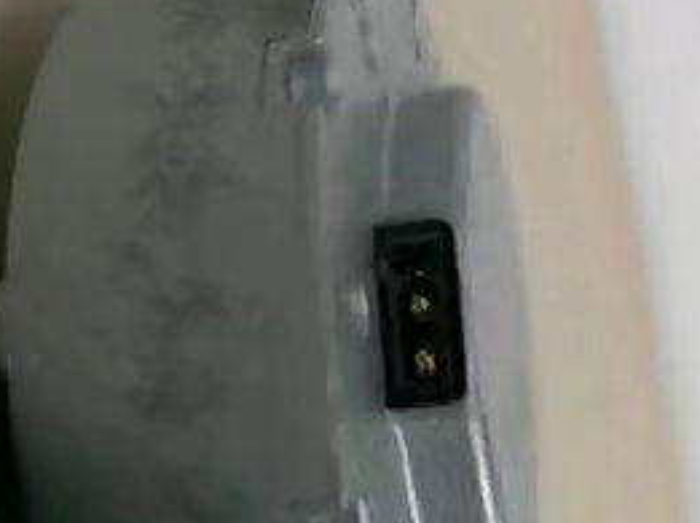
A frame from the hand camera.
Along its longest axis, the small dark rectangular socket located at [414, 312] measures 1.4 cm.
